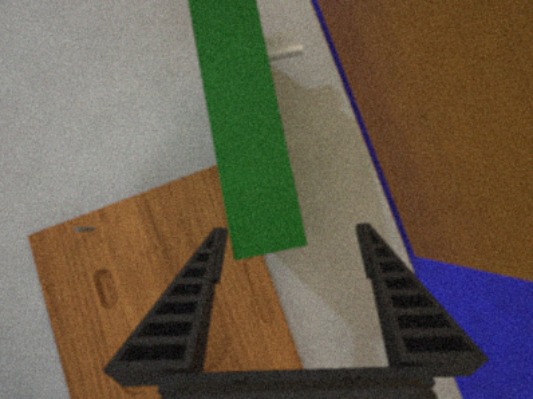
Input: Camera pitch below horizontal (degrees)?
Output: 82
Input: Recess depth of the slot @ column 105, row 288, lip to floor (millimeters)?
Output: 7
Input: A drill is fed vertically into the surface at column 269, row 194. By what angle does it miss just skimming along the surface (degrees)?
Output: 90
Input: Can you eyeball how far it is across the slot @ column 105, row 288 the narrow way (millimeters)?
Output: 17
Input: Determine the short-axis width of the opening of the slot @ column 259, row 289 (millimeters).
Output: 13
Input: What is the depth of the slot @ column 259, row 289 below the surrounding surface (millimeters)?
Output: 4
